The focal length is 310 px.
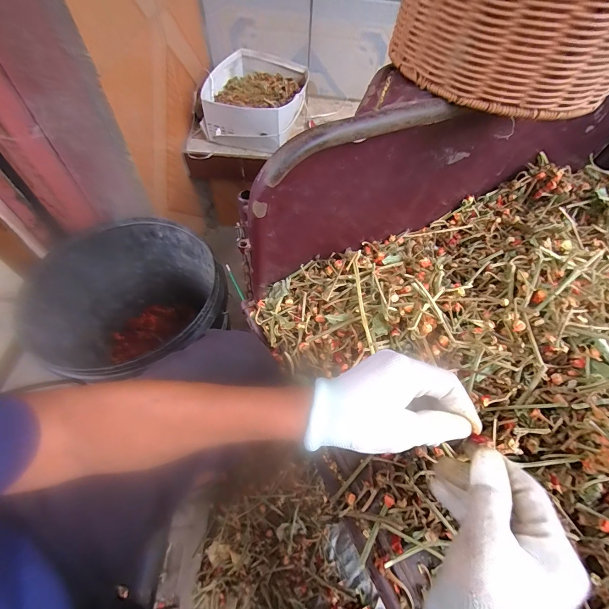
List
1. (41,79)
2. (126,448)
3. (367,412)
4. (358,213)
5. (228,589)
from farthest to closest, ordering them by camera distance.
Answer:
(228,589) → (41,79) → (358,213) → (126,448) → (367,412)

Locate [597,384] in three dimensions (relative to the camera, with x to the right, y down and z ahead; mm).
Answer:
(283, 77, 298)

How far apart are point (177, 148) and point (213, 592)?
3.226 feet

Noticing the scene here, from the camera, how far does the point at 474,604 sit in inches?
6.85

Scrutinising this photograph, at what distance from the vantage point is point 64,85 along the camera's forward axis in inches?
19.54

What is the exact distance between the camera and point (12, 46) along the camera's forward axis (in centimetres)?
45.2

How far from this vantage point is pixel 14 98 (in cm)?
49.4

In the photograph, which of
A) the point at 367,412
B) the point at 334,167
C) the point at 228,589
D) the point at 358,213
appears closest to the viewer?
the point at 367,412

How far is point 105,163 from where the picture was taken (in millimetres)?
603

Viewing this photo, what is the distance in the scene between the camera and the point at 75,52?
46.2 centimetres

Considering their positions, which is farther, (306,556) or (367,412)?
(306,556)

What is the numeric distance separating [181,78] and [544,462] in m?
0.992

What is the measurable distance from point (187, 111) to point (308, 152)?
73.4 centimetres

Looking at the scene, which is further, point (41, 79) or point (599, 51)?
point (41, 79)

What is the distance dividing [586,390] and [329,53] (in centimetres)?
110.0

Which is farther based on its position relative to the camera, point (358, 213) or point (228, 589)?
point (228, 589)

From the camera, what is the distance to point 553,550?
0.611 feet

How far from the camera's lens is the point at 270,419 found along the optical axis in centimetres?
24.4

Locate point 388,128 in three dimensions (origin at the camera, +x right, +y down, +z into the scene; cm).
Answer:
(7.7, -16.0, 28.2)

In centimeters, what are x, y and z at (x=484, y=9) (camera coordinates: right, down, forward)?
(14.2, -23.3, 24.3)

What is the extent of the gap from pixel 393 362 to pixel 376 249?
26.3 cm

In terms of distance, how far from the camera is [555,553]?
0.186 metres

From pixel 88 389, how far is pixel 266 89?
0.850m
